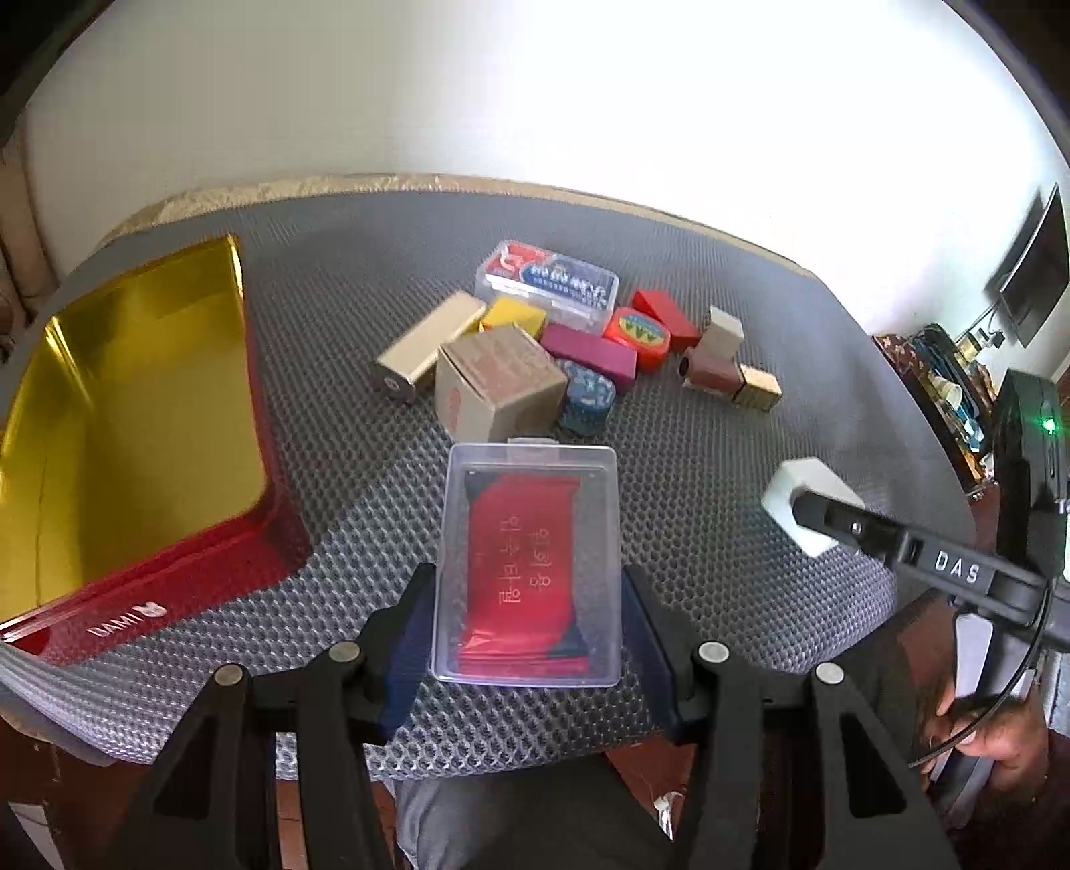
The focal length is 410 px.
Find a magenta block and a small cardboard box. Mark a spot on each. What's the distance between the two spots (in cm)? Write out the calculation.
Magenta block: at (589, 349), depth ≈ 24.9 cm
Small cardboard box: at (495, 388), depth ≈ 17.4 cm
Difference in the image plane ≈ 6.6 cm
Depth difference = 24.9 - 17.4 = 7.5 cm
Distance = √(difference in the image plane² + depth difference²) = √(6.6² + 7.5²) = 10.0 cm
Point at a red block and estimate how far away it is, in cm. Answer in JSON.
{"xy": [665, 318], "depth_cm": 29.0}
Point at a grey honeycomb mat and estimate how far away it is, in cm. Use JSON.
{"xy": [703, 468], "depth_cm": 24.1}
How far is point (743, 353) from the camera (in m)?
0.335
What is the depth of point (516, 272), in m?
0.250
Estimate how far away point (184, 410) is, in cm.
17.9
